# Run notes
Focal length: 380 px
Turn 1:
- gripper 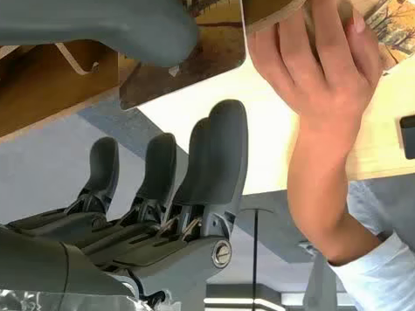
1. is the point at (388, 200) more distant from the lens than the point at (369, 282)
Yes.
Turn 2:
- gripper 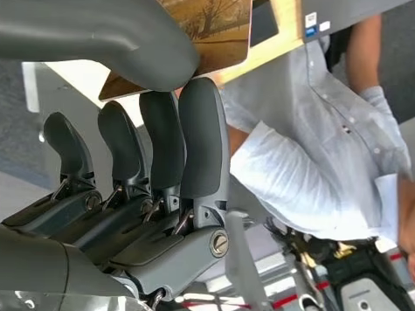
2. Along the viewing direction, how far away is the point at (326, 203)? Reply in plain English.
Roughly 78.9cm from the viewpoint.
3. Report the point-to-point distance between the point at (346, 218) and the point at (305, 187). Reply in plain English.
Looks like 12.1cm.
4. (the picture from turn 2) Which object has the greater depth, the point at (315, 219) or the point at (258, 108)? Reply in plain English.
The more distant is the point at (258, 108).
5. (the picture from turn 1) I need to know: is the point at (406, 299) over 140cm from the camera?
No.
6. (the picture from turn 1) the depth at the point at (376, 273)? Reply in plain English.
The depth is 58.2cm.
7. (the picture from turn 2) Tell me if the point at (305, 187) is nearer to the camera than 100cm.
Yes.
